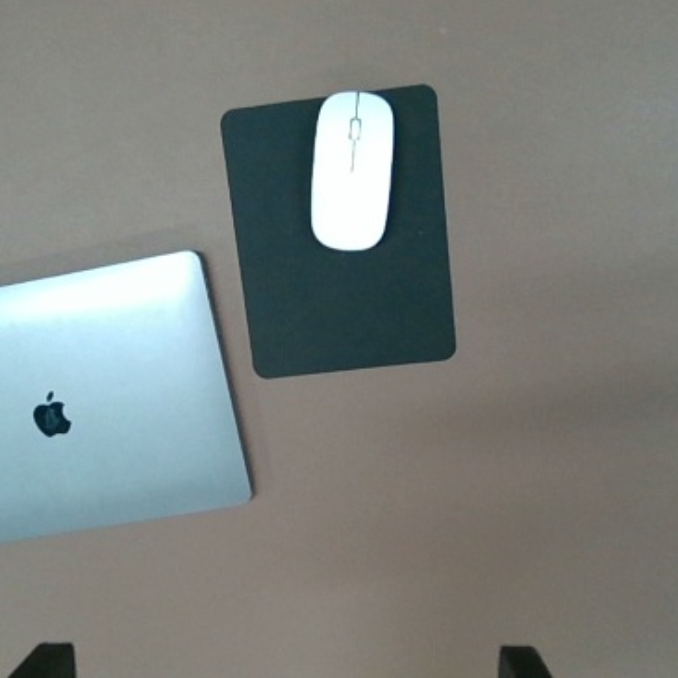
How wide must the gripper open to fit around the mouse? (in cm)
5.7 cm.
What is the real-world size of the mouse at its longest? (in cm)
11.3 cm.
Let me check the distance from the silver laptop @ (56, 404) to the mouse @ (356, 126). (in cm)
32.5 cm.
